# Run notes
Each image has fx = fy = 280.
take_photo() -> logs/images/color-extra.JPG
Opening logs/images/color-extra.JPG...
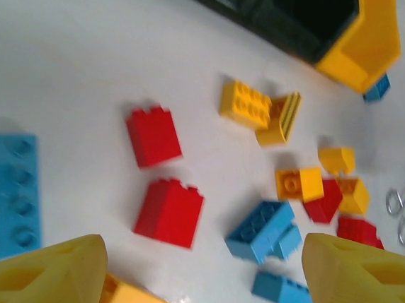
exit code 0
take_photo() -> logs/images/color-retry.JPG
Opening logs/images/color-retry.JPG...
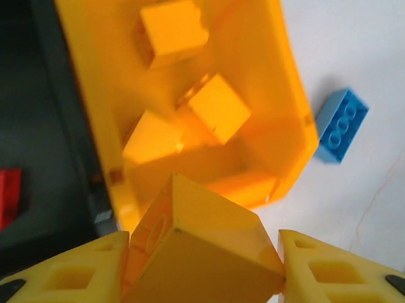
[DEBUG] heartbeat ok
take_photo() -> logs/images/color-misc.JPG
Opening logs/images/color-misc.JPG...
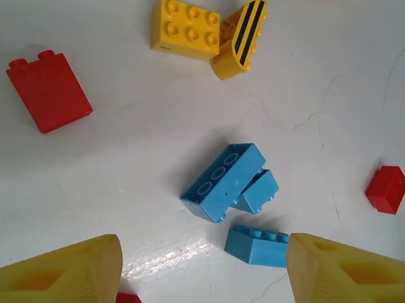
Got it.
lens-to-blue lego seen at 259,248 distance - 211 millimetres
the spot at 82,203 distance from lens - 179 millimetres
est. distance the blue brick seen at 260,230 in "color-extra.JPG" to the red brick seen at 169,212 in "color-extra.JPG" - 98 millimetres
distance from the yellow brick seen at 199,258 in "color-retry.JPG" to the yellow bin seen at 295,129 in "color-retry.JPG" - 119 millimetres
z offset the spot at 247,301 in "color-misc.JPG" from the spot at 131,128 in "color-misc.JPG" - 49 millimetres
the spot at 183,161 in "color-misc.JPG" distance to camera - 215 millimetres
